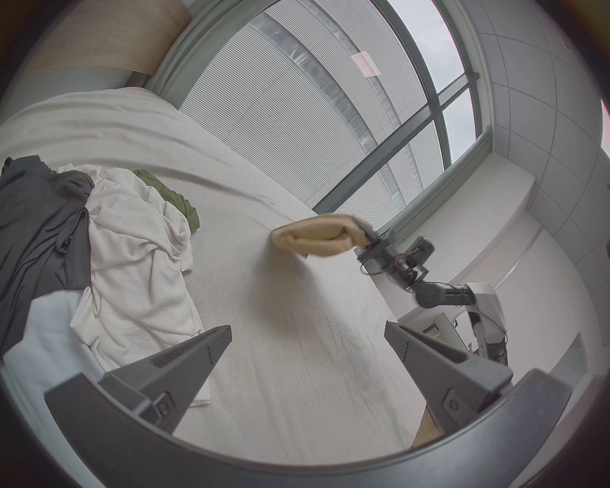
depth from camera for point (170, 186)
286 millimetres
depth from camera for point (219, 145)
685 millimetres
depth from camera for point (318, 308)
421 millimetres
depth from camera for point (351, 270)
922 millimetres
depth from camera for point (271, 259)
415 millimetres
